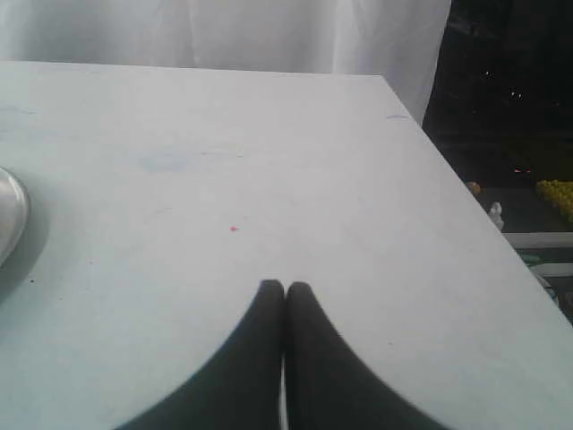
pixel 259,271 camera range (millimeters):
107
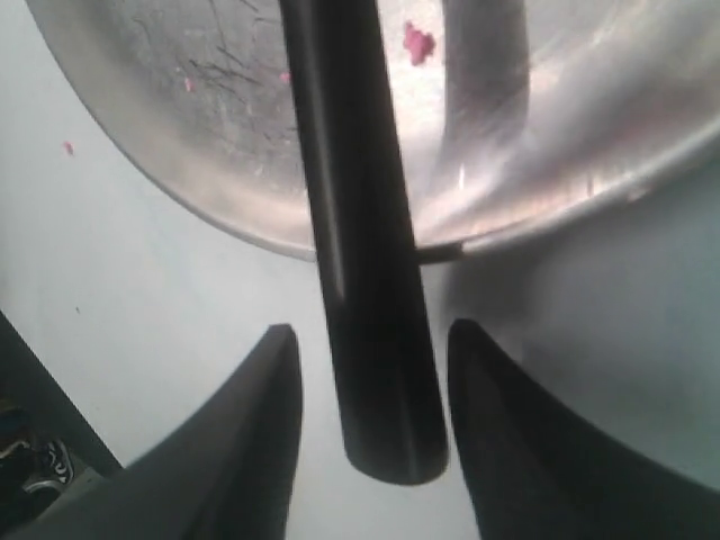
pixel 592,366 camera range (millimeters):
117
